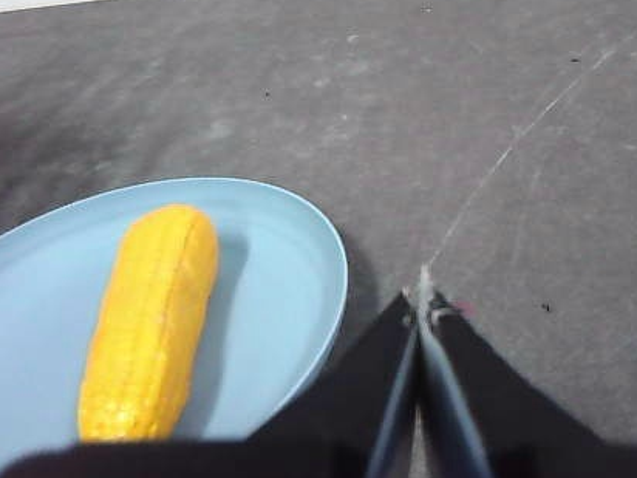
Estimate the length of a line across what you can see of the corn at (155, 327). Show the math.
Physical size ≈ 3.8 cm
Endpoints: (100, 315), (198, 337)
Size in the image = sqrt((198 - 100)^2 + (337 - 315)^2) = 100 px
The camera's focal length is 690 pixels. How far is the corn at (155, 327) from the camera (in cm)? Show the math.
Depth = focal length * physical size / size in the image = 690 * 3.8 / 100 = 26.2 cm
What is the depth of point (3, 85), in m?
0.588
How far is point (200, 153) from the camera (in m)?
0.452
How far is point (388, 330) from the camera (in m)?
0.109
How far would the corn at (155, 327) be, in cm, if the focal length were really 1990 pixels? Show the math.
Depth = focal length * physical size / size in the image = 1990 * 3.8 / 100 = 75.6 cm
